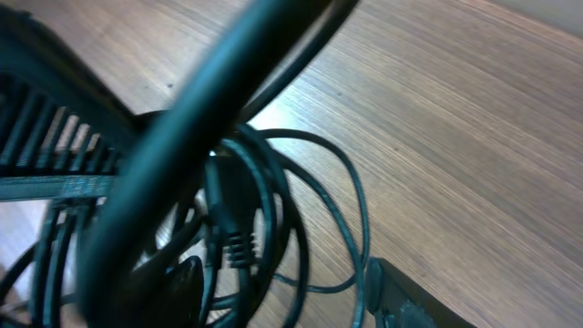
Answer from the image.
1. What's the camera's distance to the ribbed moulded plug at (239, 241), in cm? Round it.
Looks like 10 centimetres.
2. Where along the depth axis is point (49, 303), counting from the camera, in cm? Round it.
Around 11 centimetres.
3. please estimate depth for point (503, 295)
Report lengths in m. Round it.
About 0.29 metres.
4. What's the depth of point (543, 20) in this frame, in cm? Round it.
I'd say 36 centimetres.
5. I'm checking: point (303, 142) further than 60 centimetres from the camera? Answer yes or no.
No
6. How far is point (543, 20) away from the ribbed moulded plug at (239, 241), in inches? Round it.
I'd say 18 inches.
